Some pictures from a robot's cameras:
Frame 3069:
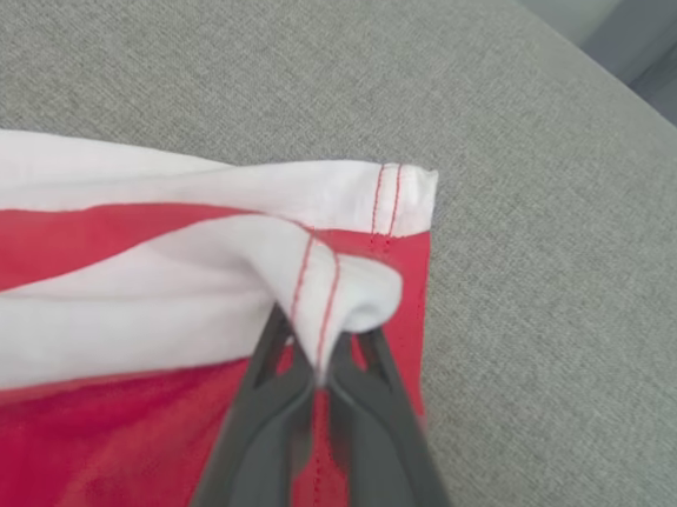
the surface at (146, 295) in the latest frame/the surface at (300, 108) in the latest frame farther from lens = the surface at (300, 108) in the latest frame
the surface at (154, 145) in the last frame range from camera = 0.172 metres
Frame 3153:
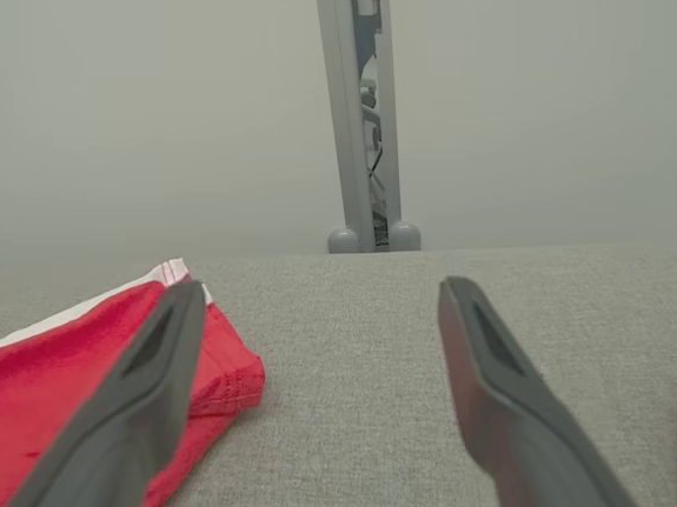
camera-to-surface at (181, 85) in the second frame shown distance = 0.642 metres
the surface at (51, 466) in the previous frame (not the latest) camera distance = 0.138 metres
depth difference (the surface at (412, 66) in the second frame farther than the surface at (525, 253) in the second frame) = 0.234 metres
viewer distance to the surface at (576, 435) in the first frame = 0.165 metres
